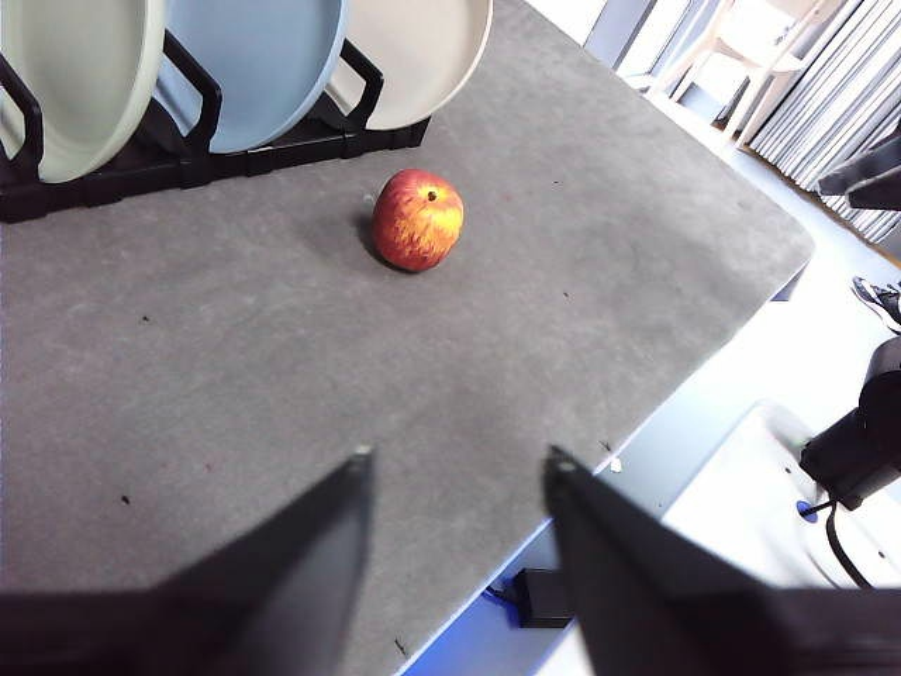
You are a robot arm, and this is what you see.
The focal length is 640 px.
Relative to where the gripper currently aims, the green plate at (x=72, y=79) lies 0.253 metres left and 0.084 metres up.
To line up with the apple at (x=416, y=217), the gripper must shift left.
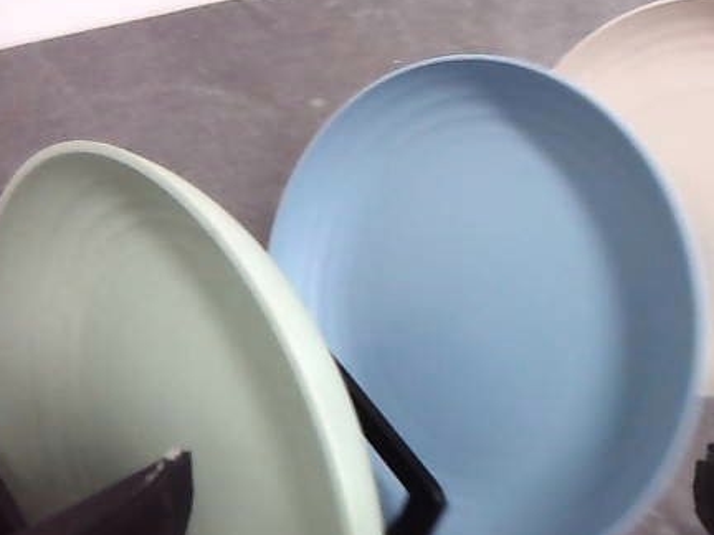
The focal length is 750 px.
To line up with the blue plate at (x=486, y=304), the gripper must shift right.
